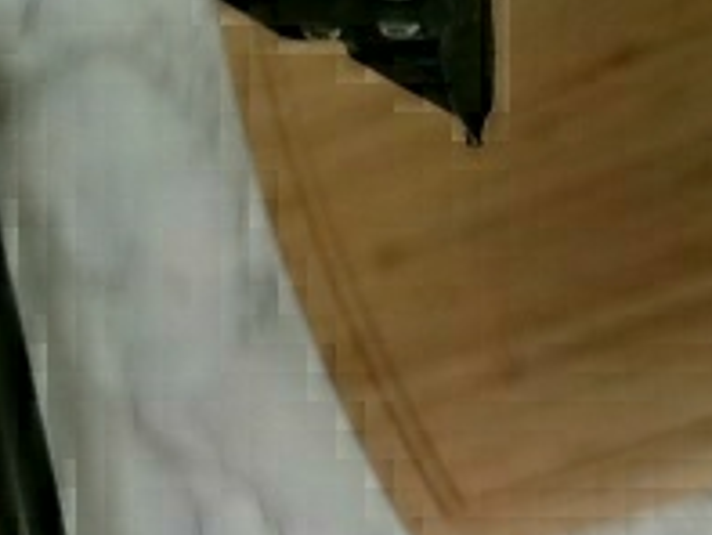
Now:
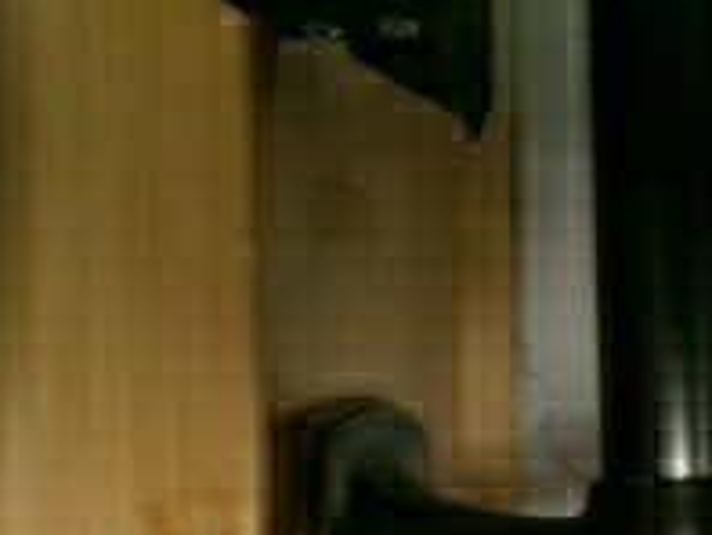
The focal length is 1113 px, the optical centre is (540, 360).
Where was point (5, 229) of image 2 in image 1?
out of view
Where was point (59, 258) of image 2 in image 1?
out of view
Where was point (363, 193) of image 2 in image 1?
out of view
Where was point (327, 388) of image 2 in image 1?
out of view
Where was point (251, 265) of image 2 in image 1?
out of view
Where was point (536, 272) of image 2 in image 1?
[66, 529]
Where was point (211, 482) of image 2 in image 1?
out of view
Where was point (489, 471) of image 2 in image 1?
out of view
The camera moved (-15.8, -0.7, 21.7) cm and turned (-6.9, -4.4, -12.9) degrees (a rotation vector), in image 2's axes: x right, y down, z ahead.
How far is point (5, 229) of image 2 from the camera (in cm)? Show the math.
In image 1: out of view, so can't triangulate
Estimated depth ≈ 12.8 cm
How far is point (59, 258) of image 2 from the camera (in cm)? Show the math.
In image 1: out of view, so can't triangulate
Estimated depth ≈ 12.6 cm
